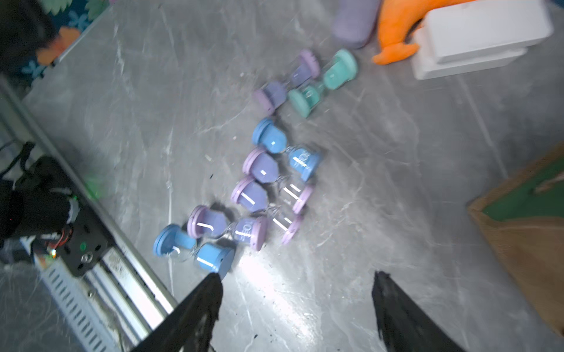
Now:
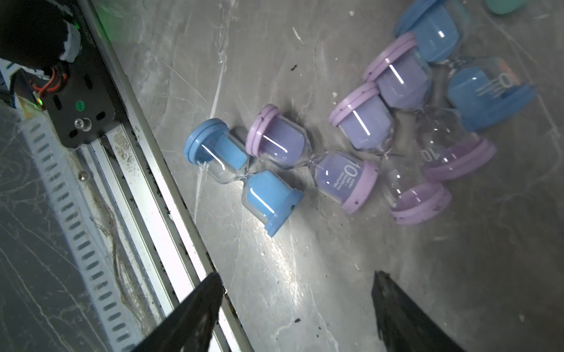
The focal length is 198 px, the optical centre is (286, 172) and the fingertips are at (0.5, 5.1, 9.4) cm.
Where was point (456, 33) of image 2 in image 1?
[284, 135]
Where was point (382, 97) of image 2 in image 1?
[257, 179]
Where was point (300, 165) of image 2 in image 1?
[225, 233]
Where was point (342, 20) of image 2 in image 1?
[230, 142]
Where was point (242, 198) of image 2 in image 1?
[195, 265]
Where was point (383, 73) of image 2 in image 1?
[250, 170]
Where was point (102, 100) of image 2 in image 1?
[97, 237]
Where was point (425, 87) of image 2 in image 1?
[276, 168]
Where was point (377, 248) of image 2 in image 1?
[289, 264]
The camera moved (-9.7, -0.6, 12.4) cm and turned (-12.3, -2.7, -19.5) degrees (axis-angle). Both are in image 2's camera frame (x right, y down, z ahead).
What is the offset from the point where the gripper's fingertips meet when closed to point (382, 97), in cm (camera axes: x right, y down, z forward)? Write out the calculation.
Match in image 1: (257, 179)
Lens distortion: small
Corrected for the turn = (257, 179) rotated by (12.3, 2.7, 19.5) degrees = (272, 128)
Shift in x = 272 - 382 = -110 px
Pixels from centre = 272 - 286 = -14 px
Depth = (focal length * move right - pixels from centre * move ahead) / shift = (198 * (-9.7) - (-14) * 12.4) / (-110) = (-1920.6 - (-173.6)) / (-110) = -1747 / (-110) = 15.9 cm
Right of the camera: about 7.7 cm
Down from the camera: about -5.6 cm
From the fingertips = (right, down, depth) - fingertips = (7.7, -5.6, 15.9) - (0.5, 5.1, 9.4) = (7.2, -10.7, 6.5) cm
If I closed now, would that point be between the fingertips? no
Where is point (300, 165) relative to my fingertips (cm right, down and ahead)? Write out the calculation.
Match in image 1: (225, 233)
Lens distortion: small
Corrected for the turn = (225, 233) rotated by (12.3, 2.7, 19.5) degrees = (228, 168)
Shift in x = 228 - 300 = -72 px
Pixels from centre = 228 - 286 = -58 px
Depth = (focal length * move right - pixels from centre * move ahead) / shift = (198 * (-9.7) - (-58) * 12.4) / (-72) = (-1920.6 - (-719.2)) / (-72) = -1201.4 / (-72) = 16.7 cm
Right of the camera = (x - centre x) * depth / focal length = (300 - 286) * 16.7 / 198 = 1.2 cm
Down from the camera = (y - centre y) * depth / focal length = (165 - 172) * 16.7 / 198 = -0.6 cm
From the fingertips = (right, down, depth) - fingertips = (1.2, -0.6, 16.7) - (0.5, 5.1, 9.4) = (0.7, -5.7, 7.3) cm
If I closed now, would that point be between the fingertips? no
